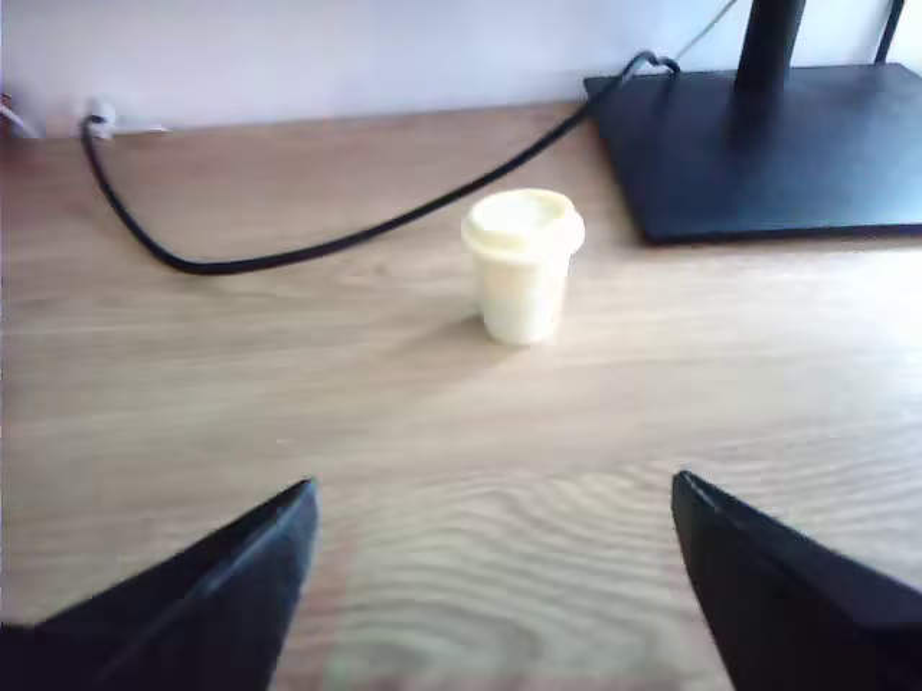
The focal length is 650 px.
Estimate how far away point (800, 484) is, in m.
0.17
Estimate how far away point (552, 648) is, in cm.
13.8
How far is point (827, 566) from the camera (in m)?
0.09
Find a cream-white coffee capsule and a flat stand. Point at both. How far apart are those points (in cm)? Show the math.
Cream-white coffee capsule: pixel (523, 265), depth: about 18.6 cm
Flat stand: pixel (778, 144), depth: about 30.1 cm
Difference across the image: about 14.5 cm
Depth difference = 30.1 - 18.6 = 11.5 cm
Total distance = sqrt(difference across the image^2 + depth difference^2) = sqrt(14.5^2 + 11.5^2) = 18.5 cm
